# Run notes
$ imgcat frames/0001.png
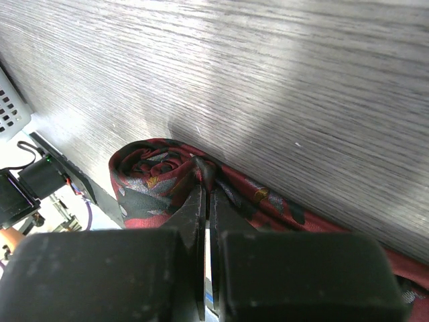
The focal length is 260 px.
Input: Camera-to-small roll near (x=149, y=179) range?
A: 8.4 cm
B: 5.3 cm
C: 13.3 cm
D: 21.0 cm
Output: C
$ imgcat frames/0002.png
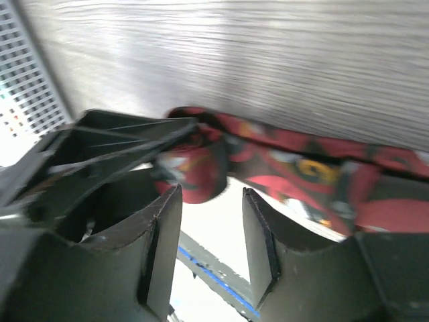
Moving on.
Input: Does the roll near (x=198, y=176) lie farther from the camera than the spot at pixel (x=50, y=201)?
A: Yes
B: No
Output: A
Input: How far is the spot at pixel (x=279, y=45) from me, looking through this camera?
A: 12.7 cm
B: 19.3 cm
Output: A
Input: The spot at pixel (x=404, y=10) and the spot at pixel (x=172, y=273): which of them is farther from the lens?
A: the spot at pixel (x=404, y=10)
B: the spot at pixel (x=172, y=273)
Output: B
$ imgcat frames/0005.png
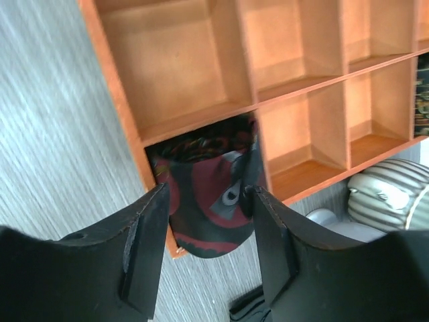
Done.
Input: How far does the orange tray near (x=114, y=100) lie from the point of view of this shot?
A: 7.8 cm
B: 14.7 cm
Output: B
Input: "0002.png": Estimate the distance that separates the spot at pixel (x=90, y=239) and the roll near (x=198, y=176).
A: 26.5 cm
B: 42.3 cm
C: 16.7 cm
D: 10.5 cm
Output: D
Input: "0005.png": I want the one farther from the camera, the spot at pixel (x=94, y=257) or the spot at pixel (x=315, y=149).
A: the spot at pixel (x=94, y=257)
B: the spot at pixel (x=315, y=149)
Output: B
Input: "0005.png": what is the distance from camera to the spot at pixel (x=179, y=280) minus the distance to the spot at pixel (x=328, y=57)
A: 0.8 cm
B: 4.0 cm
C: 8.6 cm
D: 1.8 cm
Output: B
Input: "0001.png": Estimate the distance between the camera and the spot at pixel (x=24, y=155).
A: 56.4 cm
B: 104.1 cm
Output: A
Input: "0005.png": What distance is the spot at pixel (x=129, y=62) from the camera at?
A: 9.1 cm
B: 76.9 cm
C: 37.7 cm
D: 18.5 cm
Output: D
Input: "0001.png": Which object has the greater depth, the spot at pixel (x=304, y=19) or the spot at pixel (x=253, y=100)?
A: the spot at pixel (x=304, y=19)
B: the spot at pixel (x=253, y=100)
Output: B
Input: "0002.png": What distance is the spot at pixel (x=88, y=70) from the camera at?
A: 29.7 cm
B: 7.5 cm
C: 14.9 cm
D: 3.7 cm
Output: A
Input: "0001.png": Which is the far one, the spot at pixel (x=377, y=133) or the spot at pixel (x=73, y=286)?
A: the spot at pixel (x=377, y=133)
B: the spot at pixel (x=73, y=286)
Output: A
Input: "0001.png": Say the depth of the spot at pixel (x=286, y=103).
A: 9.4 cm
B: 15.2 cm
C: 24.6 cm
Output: A
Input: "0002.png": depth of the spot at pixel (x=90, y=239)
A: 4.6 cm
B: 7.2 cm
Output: B
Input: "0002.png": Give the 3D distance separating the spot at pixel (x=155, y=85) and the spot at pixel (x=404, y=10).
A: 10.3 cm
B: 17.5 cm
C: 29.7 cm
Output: B
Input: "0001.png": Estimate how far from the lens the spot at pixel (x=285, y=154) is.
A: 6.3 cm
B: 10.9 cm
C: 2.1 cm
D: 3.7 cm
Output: B
